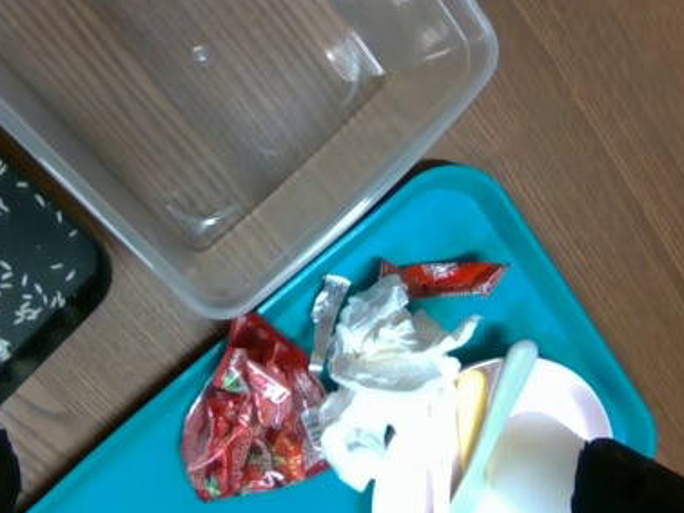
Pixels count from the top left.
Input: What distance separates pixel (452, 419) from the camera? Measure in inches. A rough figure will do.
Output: 15 in or so.
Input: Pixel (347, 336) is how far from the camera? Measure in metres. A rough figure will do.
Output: Roughly 0.34 m.
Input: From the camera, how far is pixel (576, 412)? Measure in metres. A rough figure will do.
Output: 0.43 m, roughly.
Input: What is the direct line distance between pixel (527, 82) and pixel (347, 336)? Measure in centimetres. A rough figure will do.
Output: Estimated: 20 cm.
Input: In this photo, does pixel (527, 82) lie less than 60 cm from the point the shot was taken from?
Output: Yes.
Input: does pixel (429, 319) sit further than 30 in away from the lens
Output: No.
